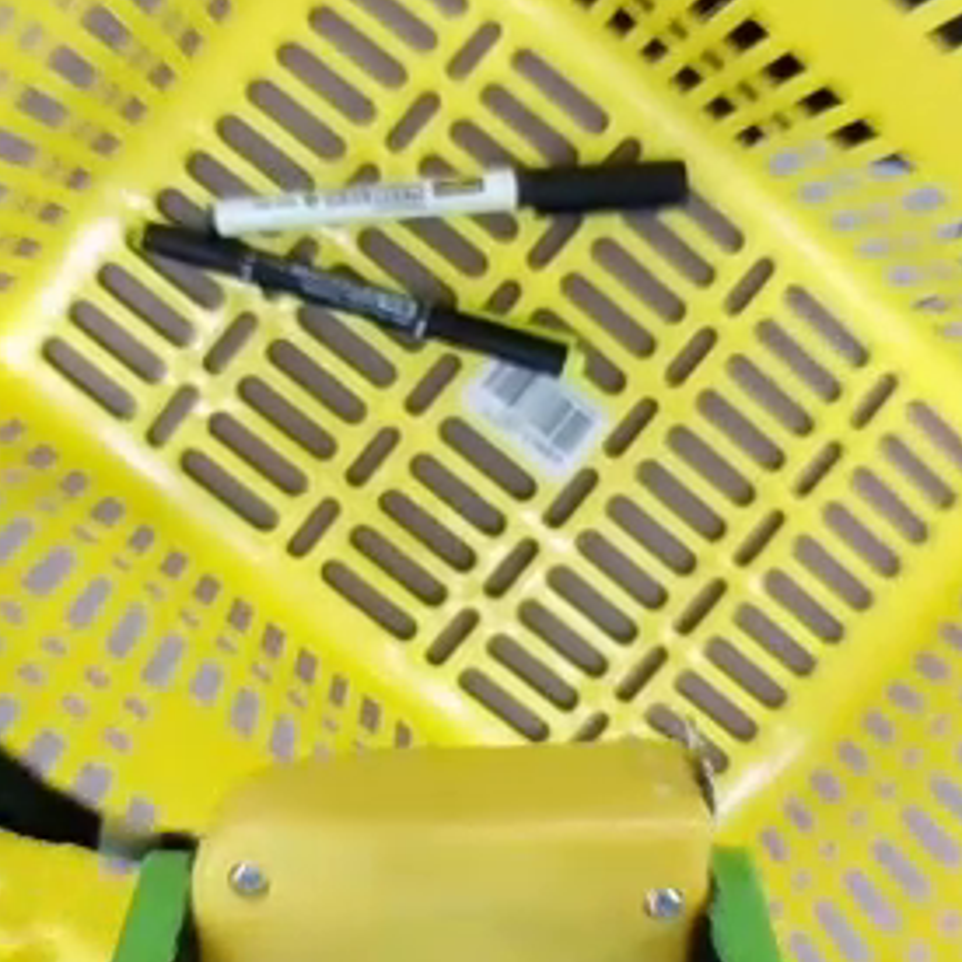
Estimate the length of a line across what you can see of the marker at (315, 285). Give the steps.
Actual span ≈ 12.7 cm
Opposite edges: (138, 232), (563, 360)
Apparent span = sqrt((563 - 138)^2 + (360 - 232)^2) = 444 px
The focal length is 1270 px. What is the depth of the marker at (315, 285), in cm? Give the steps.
Depth = focal length * actual span / apparent span = 1270 * 12.7 / 444 = 36.3 cm
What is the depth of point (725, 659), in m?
0.389
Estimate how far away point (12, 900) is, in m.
0.202
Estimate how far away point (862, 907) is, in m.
0.324
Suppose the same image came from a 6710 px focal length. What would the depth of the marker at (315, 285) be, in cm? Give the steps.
Depth = focal length * actual span / apparent span = 6710 * 12.7 / 444 = 191.9 cm
